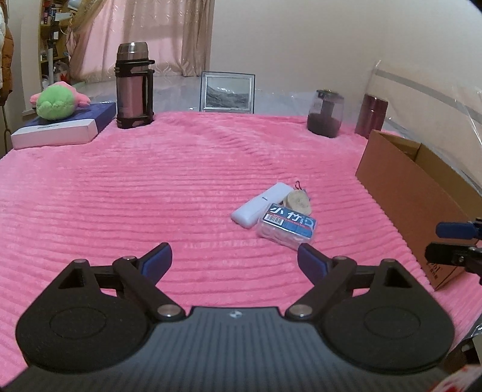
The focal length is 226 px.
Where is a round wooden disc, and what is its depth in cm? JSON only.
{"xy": [298, 201], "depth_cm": 36.9}
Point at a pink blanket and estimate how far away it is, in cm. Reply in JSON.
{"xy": [151, 193], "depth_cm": 39.5}
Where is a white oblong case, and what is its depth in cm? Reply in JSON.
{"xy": [261, 205], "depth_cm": 37.2}
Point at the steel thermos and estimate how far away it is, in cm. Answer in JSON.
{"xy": [133, 87], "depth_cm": 60.6}
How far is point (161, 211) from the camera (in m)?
0.361
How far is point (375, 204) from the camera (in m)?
0.410
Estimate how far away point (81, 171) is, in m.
0.431
